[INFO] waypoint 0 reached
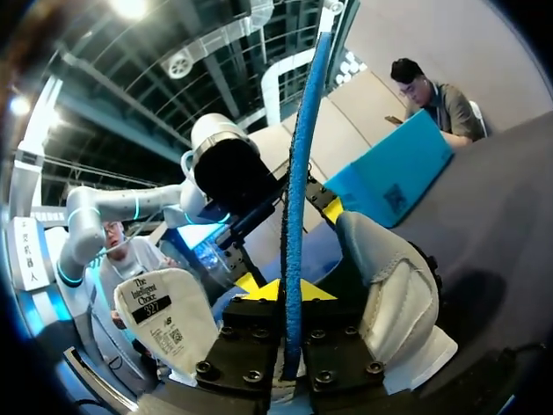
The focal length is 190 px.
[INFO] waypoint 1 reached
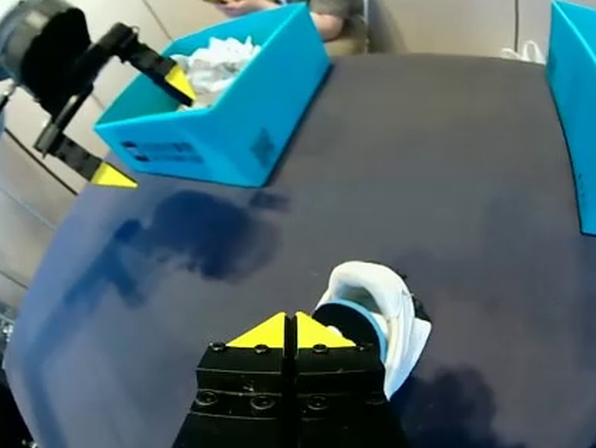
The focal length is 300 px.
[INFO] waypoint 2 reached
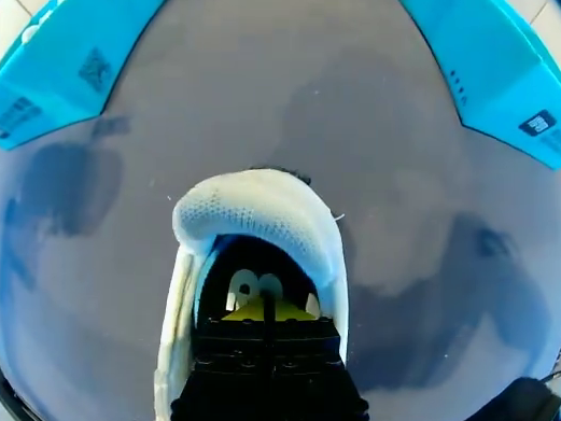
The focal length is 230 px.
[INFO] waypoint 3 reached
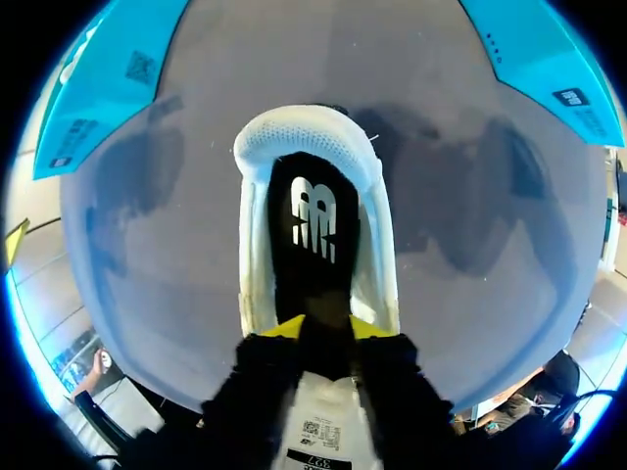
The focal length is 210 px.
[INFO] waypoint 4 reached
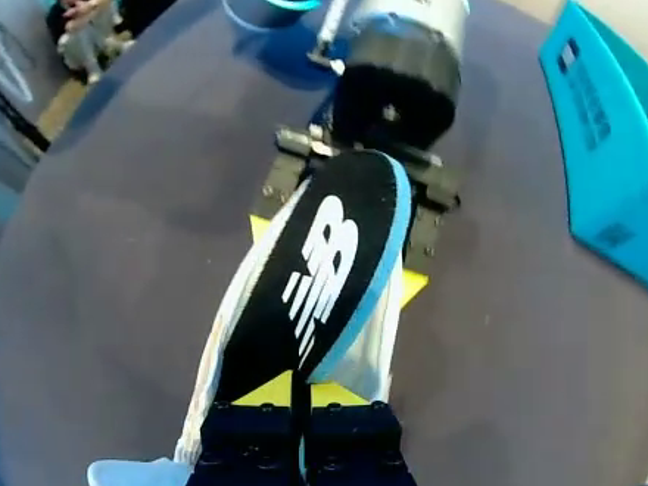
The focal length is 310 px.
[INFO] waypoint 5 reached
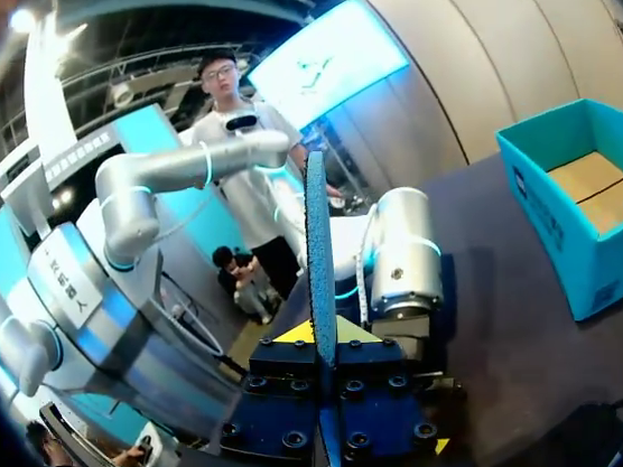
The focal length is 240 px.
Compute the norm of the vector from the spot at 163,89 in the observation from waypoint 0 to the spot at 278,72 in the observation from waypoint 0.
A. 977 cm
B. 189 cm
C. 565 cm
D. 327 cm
D

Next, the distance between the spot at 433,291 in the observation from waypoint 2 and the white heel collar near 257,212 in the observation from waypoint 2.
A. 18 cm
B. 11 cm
A

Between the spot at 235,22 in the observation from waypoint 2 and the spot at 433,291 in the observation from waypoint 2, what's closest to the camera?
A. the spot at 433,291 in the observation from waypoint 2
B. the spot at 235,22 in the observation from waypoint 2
A

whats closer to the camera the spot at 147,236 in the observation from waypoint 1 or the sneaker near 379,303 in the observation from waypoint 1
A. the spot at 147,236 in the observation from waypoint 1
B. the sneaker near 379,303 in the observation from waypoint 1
B

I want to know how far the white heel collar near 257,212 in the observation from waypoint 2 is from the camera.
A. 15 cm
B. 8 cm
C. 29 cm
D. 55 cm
B

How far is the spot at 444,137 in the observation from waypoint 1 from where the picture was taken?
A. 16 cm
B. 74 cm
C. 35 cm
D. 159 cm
C

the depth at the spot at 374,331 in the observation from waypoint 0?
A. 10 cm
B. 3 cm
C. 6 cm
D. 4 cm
C

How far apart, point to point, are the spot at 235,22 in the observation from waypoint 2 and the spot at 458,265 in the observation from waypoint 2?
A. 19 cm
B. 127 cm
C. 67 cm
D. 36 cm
D

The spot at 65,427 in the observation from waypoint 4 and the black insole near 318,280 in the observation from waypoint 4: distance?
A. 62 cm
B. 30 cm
B

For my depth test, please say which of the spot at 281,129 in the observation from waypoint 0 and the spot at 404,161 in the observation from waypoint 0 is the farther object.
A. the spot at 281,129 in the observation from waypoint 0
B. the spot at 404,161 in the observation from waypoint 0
A

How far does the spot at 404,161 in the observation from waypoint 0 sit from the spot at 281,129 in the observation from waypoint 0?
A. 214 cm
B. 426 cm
A

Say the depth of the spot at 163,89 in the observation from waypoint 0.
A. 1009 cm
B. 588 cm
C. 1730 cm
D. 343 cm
D

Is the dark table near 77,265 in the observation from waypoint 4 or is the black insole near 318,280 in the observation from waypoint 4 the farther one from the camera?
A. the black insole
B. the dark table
B

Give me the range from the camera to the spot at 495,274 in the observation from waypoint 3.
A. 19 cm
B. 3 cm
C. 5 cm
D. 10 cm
A

